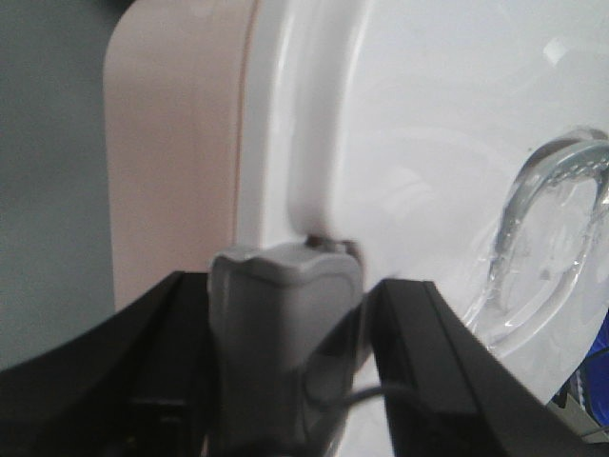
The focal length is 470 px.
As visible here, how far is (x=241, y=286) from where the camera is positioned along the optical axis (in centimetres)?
9.1

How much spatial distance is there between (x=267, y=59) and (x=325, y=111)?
0.053ft

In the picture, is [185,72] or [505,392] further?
[185,72]

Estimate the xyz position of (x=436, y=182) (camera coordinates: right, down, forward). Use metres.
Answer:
(0.038, -0.007, 0.124)

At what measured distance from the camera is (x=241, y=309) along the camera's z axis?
0.092 metres

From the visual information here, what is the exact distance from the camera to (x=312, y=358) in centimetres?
9.9

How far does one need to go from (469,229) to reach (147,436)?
0.369 feet

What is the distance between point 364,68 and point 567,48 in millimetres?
87

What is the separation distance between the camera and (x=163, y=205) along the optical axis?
0.403 ft

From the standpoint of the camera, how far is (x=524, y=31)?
127 mm

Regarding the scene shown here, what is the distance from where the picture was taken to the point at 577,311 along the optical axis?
9.57 inches

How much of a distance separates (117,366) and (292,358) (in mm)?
36

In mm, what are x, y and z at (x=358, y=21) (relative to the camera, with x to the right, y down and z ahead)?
(12, -36, 91)

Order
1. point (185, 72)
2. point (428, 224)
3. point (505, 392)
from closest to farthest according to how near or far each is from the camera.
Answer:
point (505, 392), point (185, 72), point (428, 224)

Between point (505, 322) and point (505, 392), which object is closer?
point (505, 392)

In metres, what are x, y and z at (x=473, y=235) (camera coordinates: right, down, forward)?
(0.058, 0.009, 0.151)

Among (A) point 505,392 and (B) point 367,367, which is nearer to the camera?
(A) point 505,392

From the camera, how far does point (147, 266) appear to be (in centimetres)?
13.6

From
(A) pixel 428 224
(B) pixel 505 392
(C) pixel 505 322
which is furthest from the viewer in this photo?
(C) pixel 505 322

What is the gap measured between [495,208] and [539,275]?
6.1cm

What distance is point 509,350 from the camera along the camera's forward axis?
210 millimetres

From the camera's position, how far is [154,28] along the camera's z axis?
0.114 m

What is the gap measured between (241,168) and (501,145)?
0.282ft
